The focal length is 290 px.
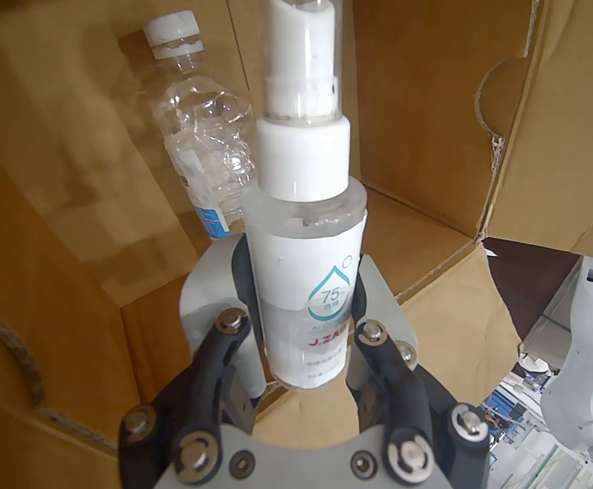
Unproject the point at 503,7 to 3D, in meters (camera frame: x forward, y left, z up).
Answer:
(0.158, -0.121, 0.139)

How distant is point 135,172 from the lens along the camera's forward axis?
219mm

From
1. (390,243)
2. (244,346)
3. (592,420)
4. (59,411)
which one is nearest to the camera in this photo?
(244,346)

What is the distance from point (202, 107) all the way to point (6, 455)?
0.629ft

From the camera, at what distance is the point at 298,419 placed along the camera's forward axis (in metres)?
0.176

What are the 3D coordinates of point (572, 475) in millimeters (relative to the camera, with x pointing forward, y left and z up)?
(3034, -3559, -2961)

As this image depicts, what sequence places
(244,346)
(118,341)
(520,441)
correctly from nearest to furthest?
1. (244,346)
2. (118,341)
3. (520,441)

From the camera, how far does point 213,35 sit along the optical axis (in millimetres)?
206

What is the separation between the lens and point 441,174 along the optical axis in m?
0.248

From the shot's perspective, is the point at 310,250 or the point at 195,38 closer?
the point at 310,250

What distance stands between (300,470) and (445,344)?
0.212 meters

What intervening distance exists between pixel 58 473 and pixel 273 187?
0.131 metres

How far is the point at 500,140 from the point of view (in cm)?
19.6

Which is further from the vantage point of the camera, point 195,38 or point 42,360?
point 195,38

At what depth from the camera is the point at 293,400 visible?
17.7cm

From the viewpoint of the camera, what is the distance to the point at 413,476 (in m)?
0.051

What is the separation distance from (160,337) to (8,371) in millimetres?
128

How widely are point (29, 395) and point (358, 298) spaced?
0.433ft

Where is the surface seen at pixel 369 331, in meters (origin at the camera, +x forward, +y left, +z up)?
(0.089, -0.023, -0.027)

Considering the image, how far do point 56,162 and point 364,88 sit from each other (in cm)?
26.0

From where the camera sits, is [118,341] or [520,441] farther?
[520,441]

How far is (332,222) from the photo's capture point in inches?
3.53

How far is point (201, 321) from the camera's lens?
3.80 inches
